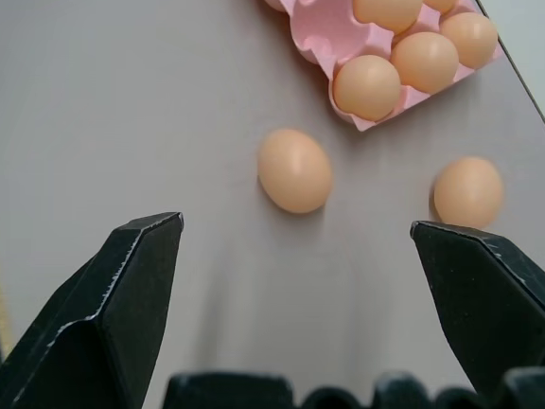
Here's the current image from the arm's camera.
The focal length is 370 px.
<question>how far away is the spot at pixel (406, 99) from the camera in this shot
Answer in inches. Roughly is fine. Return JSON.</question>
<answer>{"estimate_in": 9}</answer>
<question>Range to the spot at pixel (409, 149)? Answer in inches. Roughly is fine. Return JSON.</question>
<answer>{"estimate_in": 10}</answer>
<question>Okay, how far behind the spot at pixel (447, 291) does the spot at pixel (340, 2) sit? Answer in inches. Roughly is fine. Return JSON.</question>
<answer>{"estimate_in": 6}</answer>
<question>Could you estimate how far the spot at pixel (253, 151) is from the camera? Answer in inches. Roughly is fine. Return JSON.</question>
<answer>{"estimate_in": 9}</answer>
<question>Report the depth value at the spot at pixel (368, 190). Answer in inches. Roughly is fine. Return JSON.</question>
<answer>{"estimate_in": 9}</answer>
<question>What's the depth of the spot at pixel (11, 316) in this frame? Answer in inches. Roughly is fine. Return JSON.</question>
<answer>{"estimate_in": 7}</answer>
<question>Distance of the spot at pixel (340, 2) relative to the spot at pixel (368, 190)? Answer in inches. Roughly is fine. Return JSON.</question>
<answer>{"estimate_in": 5}</answer>
